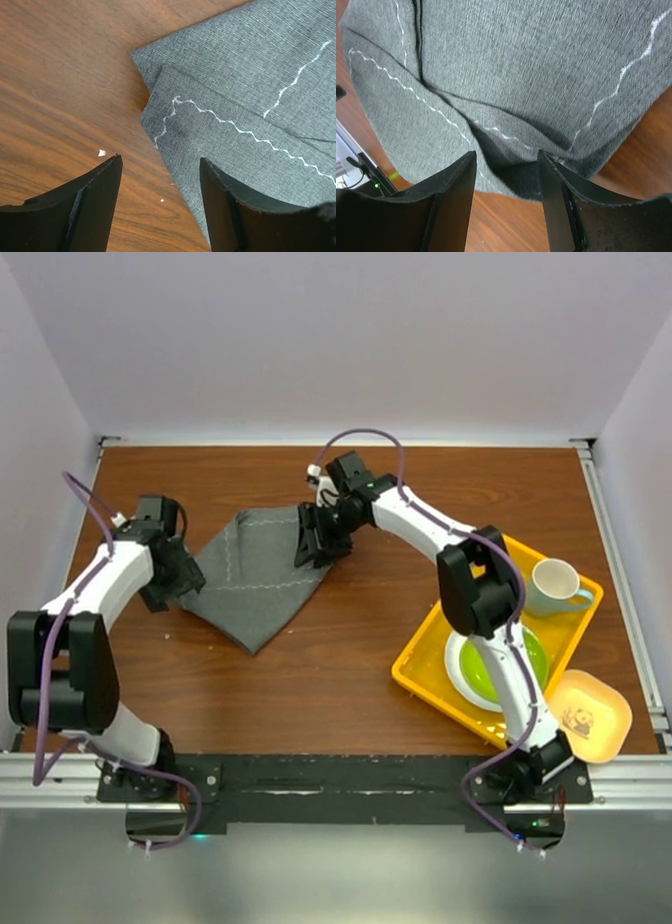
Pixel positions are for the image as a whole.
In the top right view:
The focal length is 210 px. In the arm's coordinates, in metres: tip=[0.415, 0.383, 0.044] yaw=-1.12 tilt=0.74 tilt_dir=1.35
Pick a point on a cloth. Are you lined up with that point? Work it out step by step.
Cloth: at (520, 68)
Spot straight below the gripper: (519, 144)
Gap right in the image ≈ -0.003 m
Gap up in the image ≈ 0.057 m
Image right, in the arm's axes = (cos(yaw), sin(yaw)) = (cos(-1.12), sin(-1.12)) = (0.436, -0.900)
Image up, in the arm's axes = (-sin(yaw), cos(yaw)) = (0.900, 0.436)
Move = gap right * image right + gap up * image up = -0.003 * (0.436, -0.900) + 0.057 * (0.900, 0.436) = (0.050, 0.028) m
Target = tip + move = (0.415, 0.383) + (0.050, 0.028) = (0.465, 0.411) m
Length of the move = sqrt(0.050^2 + 0.028^2) = 0.057 m
Lined up (within 0.02 m)? 0.057 >= 0.02, so no
